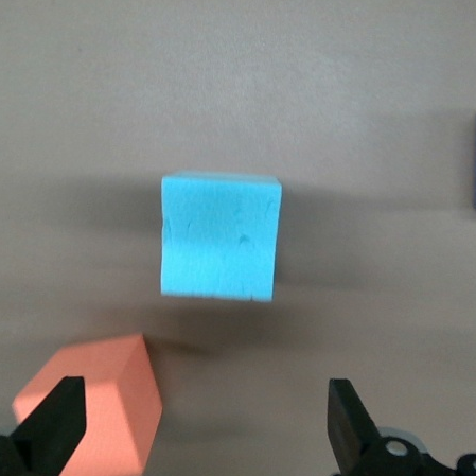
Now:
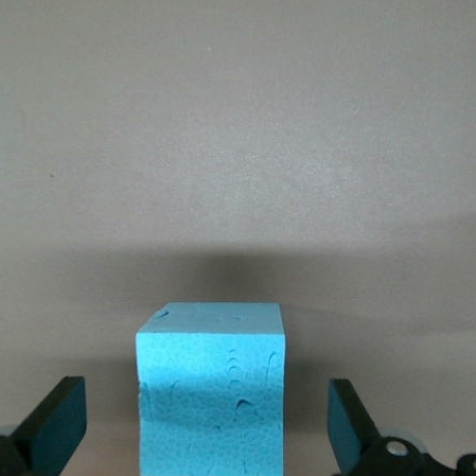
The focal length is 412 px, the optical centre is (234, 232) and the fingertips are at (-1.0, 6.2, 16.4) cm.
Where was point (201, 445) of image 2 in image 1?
[210, 269]
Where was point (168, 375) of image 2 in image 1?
[186, 213]
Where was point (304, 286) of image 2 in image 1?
[298, 163]
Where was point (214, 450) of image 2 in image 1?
[220, 273]
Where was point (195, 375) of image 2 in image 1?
[208, 214]
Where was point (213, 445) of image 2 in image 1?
[219, 270]
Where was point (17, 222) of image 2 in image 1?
[47, 91]
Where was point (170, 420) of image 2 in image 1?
[186, 248]
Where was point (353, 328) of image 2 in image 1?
[336, 201]
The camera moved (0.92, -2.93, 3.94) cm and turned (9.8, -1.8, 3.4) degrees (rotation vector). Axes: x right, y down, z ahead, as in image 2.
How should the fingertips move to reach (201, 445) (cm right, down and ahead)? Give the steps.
In image 1: (210, 269)
Lens distortion: small
Without the rotation = (210, 269) rotated by (-9.8, 1.8, -3.4) degrees = (227, 343)
Shift in y = 343 - 445 = -102 px
Pixels from centre = 343 - 232 = 111 px
Depth = (focal length * move down - pixels from centre * move ahead) / shift = (412 * (-2.93) - 111 * 3.94) / (-102) = (-1207.16 - 437.34) / (-102) = -1644.5 / (-102) = 16.1 cm
Right of the camera = (x - centre x) * depth / focal length = (201 - 234) * 16.1 / 412 = -1.3 cm
Down from the camera = (y - centre y) * depth / focal length = (445 - 232) * 16.1 / 412 = 8.3 cm
From the fingertips = (right, down, depth) - fingertips = (-1.3, 8.3, 16.1) - (-1.0, 6.2, 16.4) = (-0.3, 2.1, -0.3) cm
Would closing now pinch that exact spot? no
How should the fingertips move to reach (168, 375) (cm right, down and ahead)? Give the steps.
In image 1: (186, 213)
Lens distortion: small
Without the rotation = (186, 213) rotated by (-9.8, 1.8, -3.4) degrees = (200, 286)
Shift in y = 286 - 375 = -89 px
Pixels from centre = 286 - 232 = 54 px
Depth = (focal length * move down - pixels from centre * move ahead) / shift = (412 * (-2.93) - 54 * 3.94) / (-89) = (-1207.16 - 212.76) / (-89) = -1419.92 / (-89) = 16.0 cm
Right of the camera = (x - centre x) * depth / focal length = (168 - 234) * 16.0 / 412 = -2.6 cm
Down from the camera = (y - centre y) * depth / focal length = (375 - 232) * 16.0 / 412 = 5.6 cm
From the fingertips = (right, down, depth) - fingertips = (-2.6, 5.6, 16.0) - (-1.0, 6.2, 16.4) = (-1.6, -0.6, -0.4) cm
Would closing now pinch that exact spot? yes
